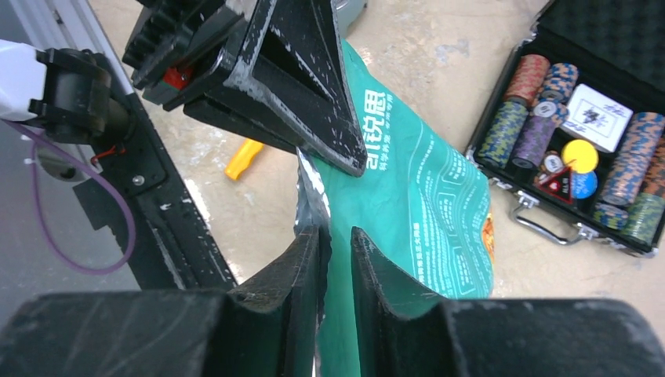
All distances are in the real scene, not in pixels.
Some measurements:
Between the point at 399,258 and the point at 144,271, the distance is forty centimetres.
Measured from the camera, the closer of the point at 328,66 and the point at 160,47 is the point at 160,47.
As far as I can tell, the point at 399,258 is eighteen centimetres from the camera.
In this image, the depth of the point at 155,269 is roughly forty-five centimetres.
